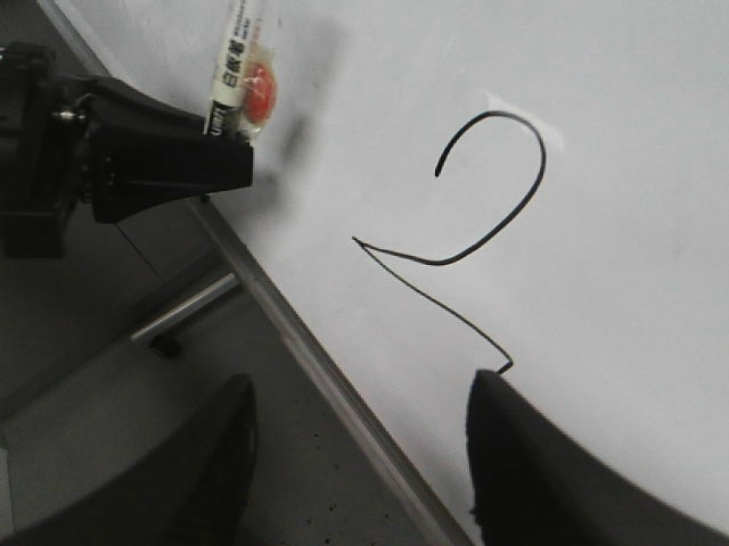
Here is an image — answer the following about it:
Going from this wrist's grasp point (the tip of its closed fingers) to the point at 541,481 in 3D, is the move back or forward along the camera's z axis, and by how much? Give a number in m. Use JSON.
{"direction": "back", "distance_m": 0.043}

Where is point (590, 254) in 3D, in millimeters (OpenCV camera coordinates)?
(80, -3, 203)

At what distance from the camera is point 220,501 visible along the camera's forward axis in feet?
0.278

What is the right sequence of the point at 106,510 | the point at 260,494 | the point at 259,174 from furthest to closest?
the point at 260,494 → the point at 259,174 → the point at 106,510

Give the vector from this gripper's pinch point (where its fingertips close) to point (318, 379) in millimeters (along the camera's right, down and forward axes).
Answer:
(-28, 33, 189)

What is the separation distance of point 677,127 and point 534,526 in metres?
0.153

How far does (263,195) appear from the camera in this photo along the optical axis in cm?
34.4

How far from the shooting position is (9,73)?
0.719 feet

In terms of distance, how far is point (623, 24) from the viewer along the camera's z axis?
0.193m

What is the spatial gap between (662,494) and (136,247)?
1.189 metres

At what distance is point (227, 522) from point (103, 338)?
1.420m

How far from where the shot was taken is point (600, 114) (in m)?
0.199

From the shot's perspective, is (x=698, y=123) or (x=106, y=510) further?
(x=698, y=123)

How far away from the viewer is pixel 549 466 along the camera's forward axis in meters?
0.077

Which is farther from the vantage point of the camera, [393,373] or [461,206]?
[393,373]

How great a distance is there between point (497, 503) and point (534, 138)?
157 mm

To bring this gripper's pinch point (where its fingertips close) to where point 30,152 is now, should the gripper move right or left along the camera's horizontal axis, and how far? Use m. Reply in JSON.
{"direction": "left", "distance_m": 0.126}

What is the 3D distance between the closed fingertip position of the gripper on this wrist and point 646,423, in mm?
122

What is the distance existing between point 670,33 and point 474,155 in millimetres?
81

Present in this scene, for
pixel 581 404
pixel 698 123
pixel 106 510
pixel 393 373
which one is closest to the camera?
pixel 106 510

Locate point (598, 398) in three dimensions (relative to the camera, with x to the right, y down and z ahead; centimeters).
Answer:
(8.3, 5.0, 20.3)

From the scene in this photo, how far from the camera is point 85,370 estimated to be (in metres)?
1.394

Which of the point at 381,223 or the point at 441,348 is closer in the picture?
the point at 441,348

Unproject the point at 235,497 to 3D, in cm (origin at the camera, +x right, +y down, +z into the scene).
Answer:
(-2.2, 3.9, 9.3)

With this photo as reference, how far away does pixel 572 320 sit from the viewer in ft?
0.685

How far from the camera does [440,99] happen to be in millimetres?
248

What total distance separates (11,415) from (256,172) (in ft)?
4.506
